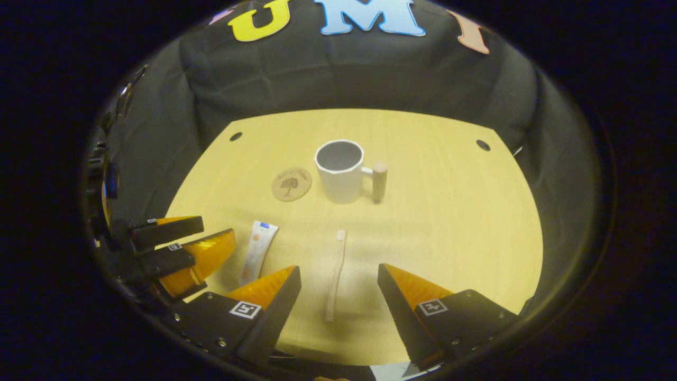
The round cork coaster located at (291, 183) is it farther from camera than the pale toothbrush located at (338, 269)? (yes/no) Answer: yes
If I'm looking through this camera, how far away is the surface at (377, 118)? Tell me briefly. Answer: Estimated at 46.5 centimetres.
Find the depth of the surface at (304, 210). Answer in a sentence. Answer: I'd estimate 30.5 centimetres.
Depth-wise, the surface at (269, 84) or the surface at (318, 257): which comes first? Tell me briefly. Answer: The surface at (318, 257), I think.
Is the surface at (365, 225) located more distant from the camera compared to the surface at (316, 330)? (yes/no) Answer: yes
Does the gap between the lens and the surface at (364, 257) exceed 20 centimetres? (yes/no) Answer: yes
